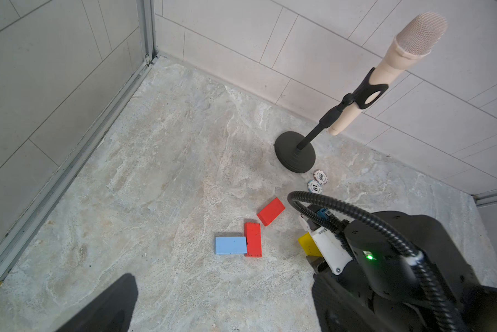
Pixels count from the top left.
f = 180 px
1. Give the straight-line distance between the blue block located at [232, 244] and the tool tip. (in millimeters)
about 251 millimeters
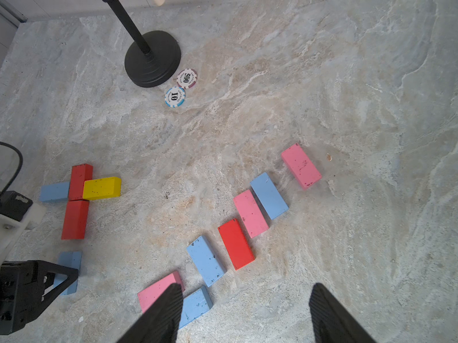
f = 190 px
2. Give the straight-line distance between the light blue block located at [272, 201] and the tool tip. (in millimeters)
about 183 millimeters
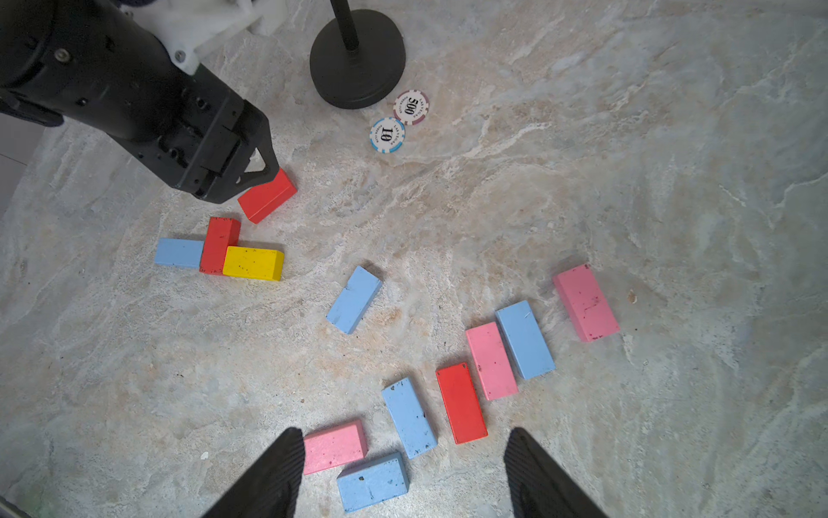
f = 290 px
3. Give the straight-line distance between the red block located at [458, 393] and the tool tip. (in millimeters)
about 181 millimeters
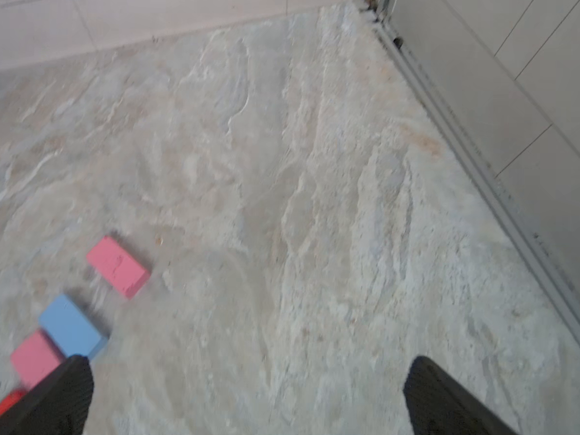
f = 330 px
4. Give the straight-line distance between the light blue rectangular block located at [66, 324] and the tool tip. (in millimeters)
about 262 millimeters
